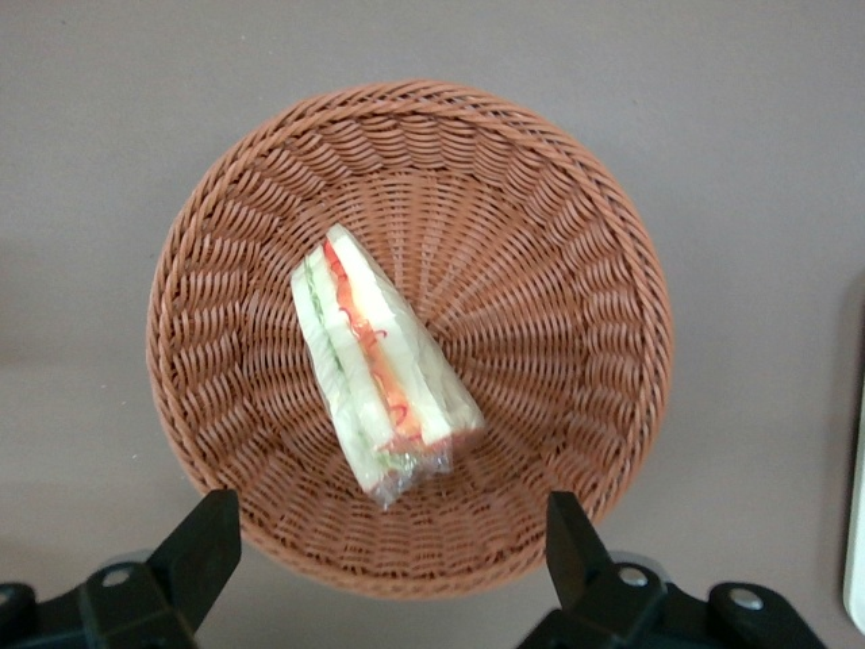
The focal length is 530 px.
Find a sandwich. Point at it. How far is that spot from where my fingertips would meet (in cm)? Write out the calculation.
Where the fingertips would meet: at (397, 499), depth ≈ 16.3 cm
Sandwich: at (380, 367), depth ≈ 24.3 cm
Ahead = object depth − fingertip depth = 24.3 − 16.3 = 8.0 cm
Right of the fingertips ≈ -1.4 cm
Down from the fingertips ≈ -3.6 cm
Total distance = √(ahead² + right² + down²) = √(8.0² + (-1.4)² + (-3.6)²) = 8.9 cm
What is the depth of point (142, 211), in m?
0.336
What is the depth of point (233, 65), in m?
0.321
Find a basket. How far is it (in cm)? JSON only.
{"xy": [541, 311], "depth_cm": 32.6}
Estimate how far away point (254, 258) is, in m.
0.325
